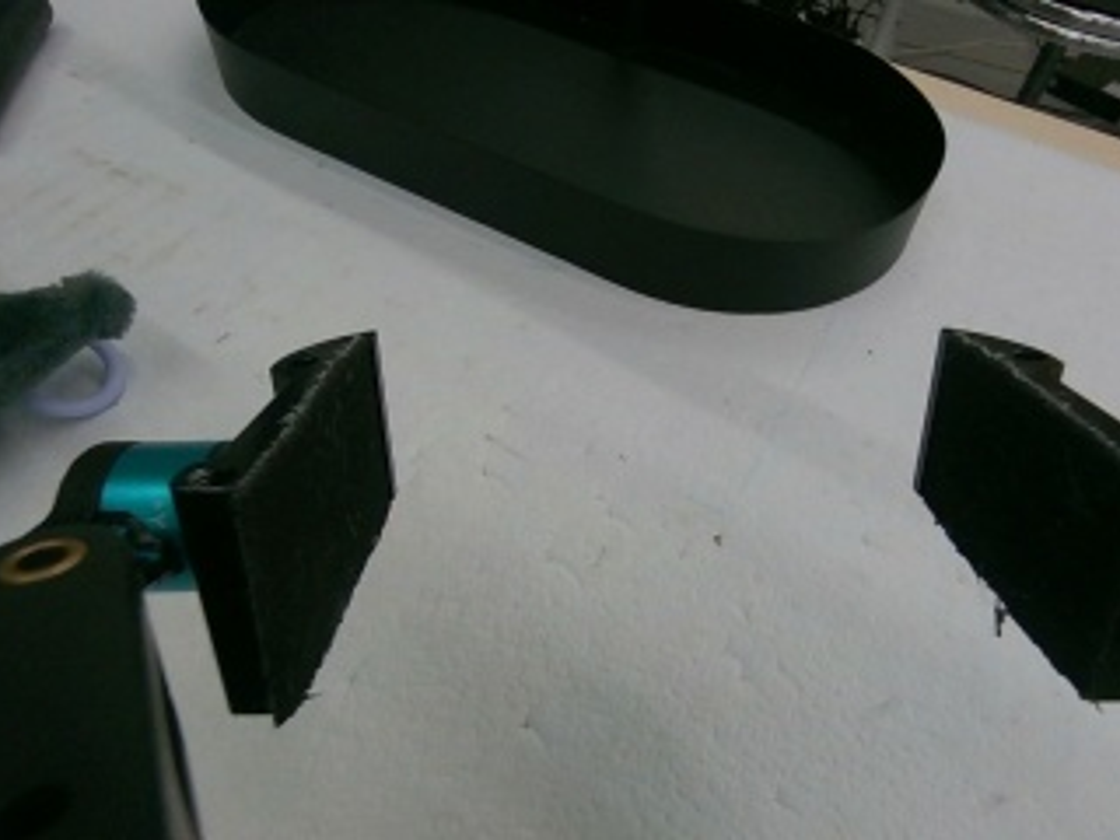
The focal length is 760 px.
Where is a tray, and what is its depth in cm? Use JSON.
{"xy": [673, 138], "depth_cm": 29.8}
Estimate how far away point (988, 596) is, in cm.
18.0
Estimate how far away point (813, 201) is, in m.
0.276
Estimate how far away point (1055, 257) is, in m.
0.278
